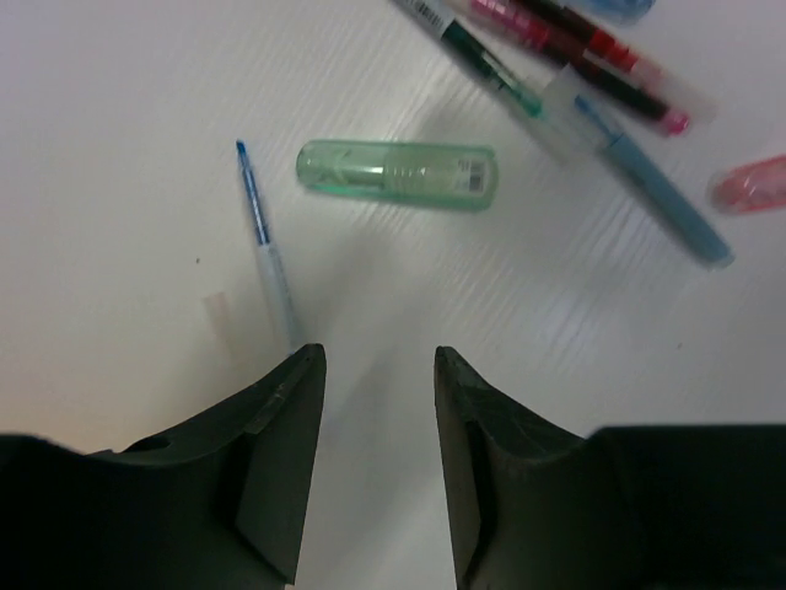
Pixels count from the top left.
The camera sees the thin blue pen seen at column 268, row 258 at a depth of eight inches.
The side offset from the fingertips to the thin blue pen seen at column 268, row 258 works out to two inches left.
